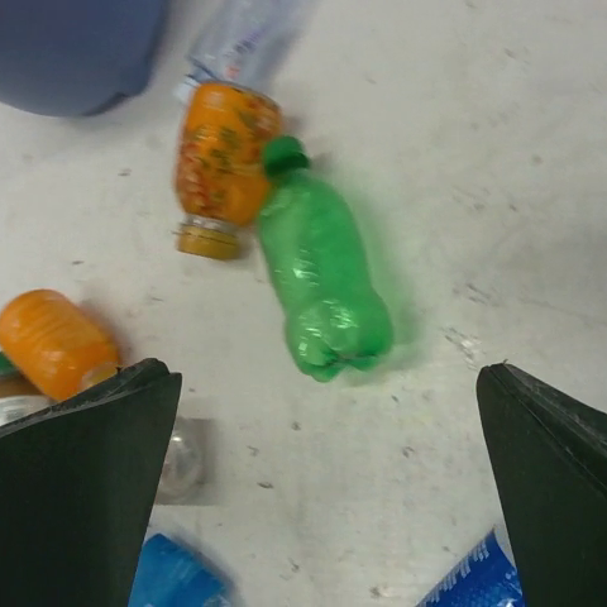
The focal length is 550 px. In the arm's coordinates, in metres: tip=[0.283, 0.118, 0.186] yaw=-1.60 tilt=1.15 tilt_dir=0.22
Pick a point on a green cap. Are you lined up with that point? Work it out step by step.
Green cap: pixel (286, 158)
Where the gripper would land if lowered straight down: (487, 395)
Offset right in the image ≈ -0.113 m
Offset up in the image ≈ 0.154 m
Image right, in the arm's axes = (cos(yaw), sin(yaw)) = (cos(-1.60), sin(-1.60)) = (-0.029, -1.000)
Image up, in the arm's axes = (-sin(yaw), cos(yaw)) = (1.000, -0.029)
Move = offset right × image right + offset up × image up = -0.113 × (-0.029, -1.000) + 0.154 × (1.000, -0.029) = (0.157, 0.109) m
New position = tip + move = (0.283, 0.118) + (0.157, 0.109) = (0.440, 0.227) m
Distance to move = √(0.157² + 0.109²) = 0.191 m
Lined up (within 0.02 m)? 0.191 ≥ 0.02, so no
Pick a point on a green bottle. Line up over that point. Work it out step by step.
Green bottle: pixel (338, 325)
Where the gripper would land if lowered straight down: (487, 395)
Offset right in the image ≈ -0.065 m
Offset up in the image ≈ 0.037 m
Image right, in the arm's axes = (cos(yaw), sin(yaw)) = (cos(-1.60), sin(-1.60)) = (-0.029, -1.000)
Image up, in the arm's axes = (-sin(yaw), cos(yaw)) = (1.000, -0.029)
Move = offset right × image right + offset up × image up = -0.065 × (-0.029, -1.000) + 0.037 × (1.000, -0.029) = (0.039, 0.064) m
New position = tip + move = (0.283, 0.118) + (0.039, 0.064) = (0.322, 0.182) m
Distance to move = √(0.039² + 0.064²) = 0.075 m
Already lined up (within 0.02 m)? 0.075 ≥ 0.02, so no
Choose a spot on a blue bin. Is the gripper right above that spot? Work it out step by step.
Blue bin: pixel (55, 56)
Where the gripper would land if lowered straight down: (487, 395)
Offset right in the image ≈ -0.295 m
Offset up in the image ≈ 0.262 m
Image right, in the arm's axes = (cos(yaw), sin(yaw)) = (cos(-1.60), sin(-1.60)) = (-0.029, -1.000)
Image up, in the arm's axes = (-sin(yaw), cos(yaw)) = (1.000, -0.029)
Move = offset right × image right + offset up × image up = -0.295 × (-0.029, -1.000) + 0.262 × (1.000, -0.029) = (0.271, 0.287) m
New position = tip + move = (0.283, 0.118) + (0.271, 0.287) = (0.554, 0.405) m
Distance to move = √(0.271² + 0.287²) = 0.395 m
Lined up (within 0.02 m)? 0.395 ≥ 0.02, so no
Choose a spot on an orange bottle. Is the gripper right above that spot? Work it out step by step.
Orange bottle: pixel (55, 342)
Where the gripper would land if lowered straight down: (487, 395)
Offset right in the image ≈ -0.301 m
Offset up in the image ≈ 0.043 m
Image right, in the arm's axes = (cos(yaw), sin(yaw)) = (cos(-1.60), sin(-1.60)) = (-0.029, -1.000)
Image up, in the arm's axes = (-sin(yaw), cos(yaw)) = (1.000, -0.029)
Move = offset right × image right + offset up × image up = -0.301 × (-0.029, -1.000) + 0.043 × (1.000, -0.029) = (0.052, 0.300) m
New position = tip + move = (0.283, 0.118) + (0.052, 0.300) = (0.335, 0.418) m
Distance to move = √(0.052² + 0.300²) = 0.304 m
Lined up (within 0.02 m)? 0.304 ≥ 0.02, so no
